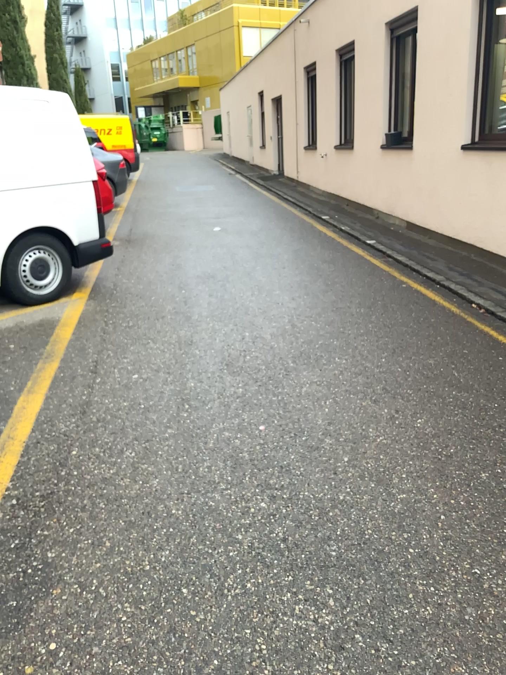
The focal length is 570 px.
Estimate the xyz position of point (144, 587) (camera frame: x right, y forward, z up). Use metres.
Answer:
(-0.37, 1.97, -0.90)

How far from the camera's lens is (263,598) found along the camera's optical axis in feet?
6.34

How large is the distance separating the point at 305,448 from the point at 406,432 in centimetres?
56

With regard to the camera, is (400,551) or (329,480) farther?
(329,480)

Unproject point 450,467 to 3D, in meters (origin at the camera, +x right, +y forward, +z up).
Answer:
(0.94, 2.67, -0.64)

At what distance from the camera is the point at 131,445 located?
2875mm

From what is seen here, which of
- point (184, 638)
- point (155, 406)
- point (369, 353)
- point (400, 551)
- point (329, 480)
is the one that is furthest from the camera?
point (369, 353)

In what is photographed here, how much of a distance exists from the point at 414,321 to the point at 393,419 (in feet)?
5.81

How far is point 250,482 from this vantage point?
8.42 ft

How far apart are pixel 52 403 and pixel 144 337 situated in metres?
1.14

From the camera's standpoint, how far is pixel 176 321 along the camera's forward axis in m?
4.70

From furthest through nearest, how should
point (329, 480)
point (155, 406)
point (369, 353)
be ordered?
1. point (369, 353)
2. point (155, 406)
3. point (329, 480)

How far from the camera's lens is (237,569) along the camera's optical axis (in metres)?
2.06

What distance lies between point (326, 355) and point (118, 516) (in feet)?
6.73

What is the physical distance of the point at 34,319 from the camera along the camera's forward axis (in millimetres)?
4770

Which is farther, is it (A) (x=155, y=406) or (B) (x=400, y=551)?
(A) (x=155, y=406)

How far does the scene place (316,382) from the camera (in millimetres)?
3574

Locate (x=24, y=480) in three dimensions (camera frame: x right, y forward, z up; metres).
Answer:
(-1.05, 2.59, -0.69)

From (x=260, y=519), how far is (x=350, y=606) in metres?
0.54

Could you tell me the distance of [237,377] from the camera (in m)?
3.65

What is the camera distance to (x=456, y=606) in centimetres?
189

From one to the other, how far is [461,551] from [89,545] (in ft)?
4.64
